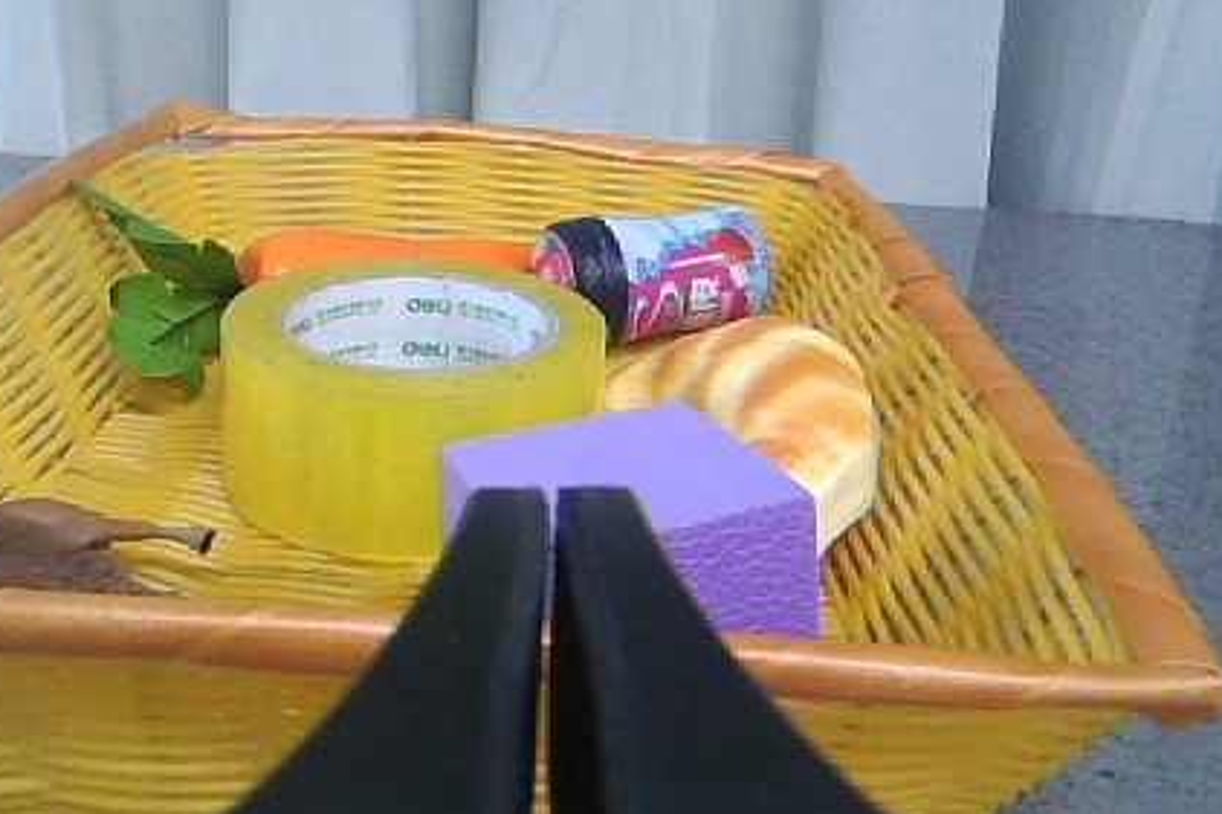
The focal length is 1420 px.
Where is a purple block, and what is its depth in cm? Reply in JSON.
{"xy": [736, 525], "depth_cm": 26.4}
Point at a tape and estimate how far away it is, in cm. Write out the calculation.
Position in the image: (357, 447)
Edges: (221, 408), (597, 408)
Size in the image = 597 - 221 = 376 px
Physical size ≈ 10.1 cm
Distance from the camera = focal length · physical size / size in the image = 1420 · 10.1 / 376 = 38.1 cm
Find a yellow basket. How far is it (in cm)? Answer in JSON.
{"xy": [1006, 618], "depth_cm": 28.4}
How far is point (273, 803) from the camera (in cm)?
6.9
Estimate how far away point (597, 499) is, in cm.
11.0
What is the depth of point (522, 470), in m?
0.286
